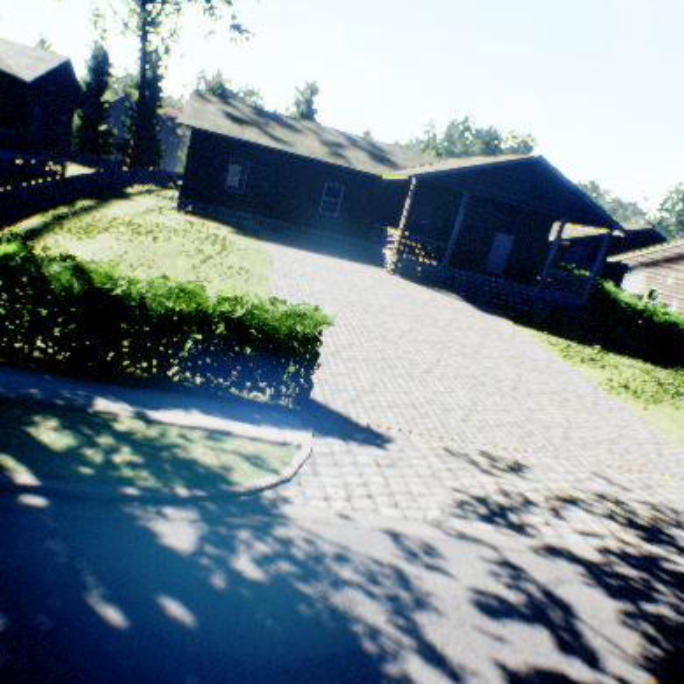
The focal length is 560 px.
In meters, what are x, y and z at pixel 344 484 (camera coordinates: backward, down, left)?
(-8.15, 2.04, -0.01)

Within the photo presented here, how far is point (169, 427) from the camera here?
8269mm

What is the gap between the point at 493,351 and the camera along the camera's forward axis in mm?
18134

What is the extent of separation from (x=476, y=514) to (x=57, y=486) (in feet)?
18.6

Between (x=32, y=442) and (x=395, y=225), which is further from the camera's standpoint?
(x=395, y=225)

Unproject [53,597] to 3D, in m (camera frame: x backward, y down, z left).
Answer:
(-4.83, 2.24, 2.55)

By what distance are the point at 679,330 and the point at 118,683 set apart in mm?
29402

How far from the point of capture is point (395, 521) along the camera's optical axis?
7.58m

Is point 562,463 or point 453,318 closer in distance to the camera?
point 562,463

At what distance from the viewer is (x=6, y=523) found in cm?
554

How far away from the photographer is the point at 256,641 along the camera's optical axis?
4.99 metres

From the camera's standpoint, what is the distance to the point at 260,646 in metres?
4.94

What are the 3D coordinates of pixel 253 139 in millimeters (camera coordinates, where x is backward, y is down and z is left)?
(-26677, -9819, 4331)

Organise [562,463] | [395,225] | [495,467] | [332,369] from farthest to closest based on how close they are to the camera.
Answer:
[395,225], [332,369], [562,463], [495,467]

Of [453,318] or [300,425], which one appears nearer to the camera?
[300,425]

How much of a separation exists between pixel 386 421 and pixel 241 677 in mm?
6854

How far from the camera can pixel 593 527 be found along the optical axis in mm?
8980

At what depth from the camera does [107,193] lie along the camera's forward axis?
29870mm

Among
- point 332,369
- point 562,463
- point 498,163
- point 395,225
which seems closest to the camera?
point 562,463

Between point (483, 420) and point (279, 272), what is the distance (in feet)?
34.1

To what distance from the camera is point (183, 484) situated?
6.89 meters

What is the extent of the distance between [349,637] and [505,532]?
11.7ft

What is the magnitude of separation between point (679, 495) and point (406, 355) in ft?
22.3
